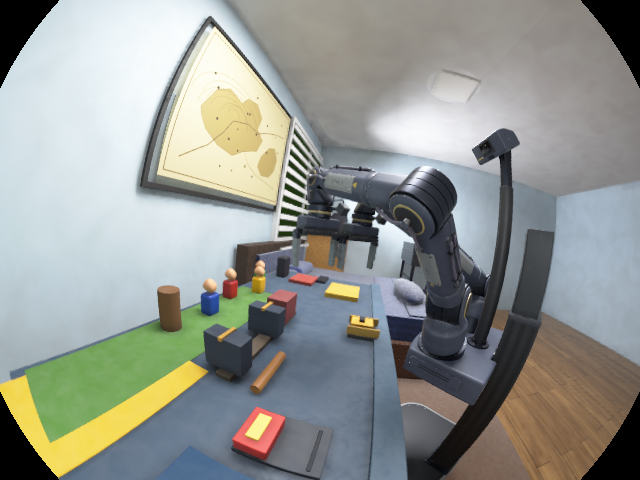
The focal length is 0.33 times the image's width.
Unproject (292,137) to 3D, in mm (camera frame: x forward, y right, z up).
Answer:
(2292, -322, 1201)

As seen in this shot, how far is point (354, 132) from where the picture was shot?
9.963 feet

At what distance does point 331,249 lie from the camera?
1.990 ft

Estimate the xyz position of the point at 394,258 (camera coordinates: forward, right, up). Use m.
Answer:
(3.629, 1.324, -0.329)

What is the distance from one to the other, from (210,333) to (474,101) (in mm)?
2701

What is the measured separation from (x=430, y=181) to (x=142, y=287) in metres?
1.265

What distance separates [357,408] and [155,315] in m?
1.168

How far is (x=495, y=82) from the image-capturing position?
107.1 centimetres

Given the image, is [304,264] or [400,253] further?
[400,253]

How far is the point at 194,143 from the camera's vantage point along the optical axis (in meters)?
0.984

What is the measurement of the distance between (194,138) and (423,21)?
172.6 cm

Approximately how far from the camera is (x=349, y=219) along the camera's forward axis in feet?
12.408

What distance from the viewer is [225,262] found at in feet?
5.192

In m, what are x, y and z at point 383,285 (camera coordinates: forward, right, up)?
(2.429, 0.757, -0.542)

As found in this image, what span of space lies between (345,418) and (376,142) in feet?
12.082

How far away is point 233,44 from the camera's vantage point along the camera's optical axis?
3.179ft

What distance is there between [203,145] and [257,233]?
110.9cm

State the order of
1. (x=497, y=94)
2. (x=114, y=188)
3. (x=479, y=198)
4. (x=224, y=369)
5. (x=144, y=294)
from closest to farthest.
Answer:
(x=224, y=369), (x=114, y=188), (x=144, y=294), (x=497, y=94), (x=479, y=198)

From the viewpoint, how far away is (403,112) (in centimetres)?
216.3

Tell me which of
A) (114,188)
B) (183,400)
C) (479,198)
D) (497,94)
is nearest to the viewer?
(183,400)

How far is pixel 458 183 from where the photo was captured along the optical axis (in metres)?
3.301

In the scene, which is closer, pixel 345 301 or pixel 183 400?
pixel 183 400

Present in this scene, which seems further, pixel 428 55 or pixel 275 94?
pixel 275 94
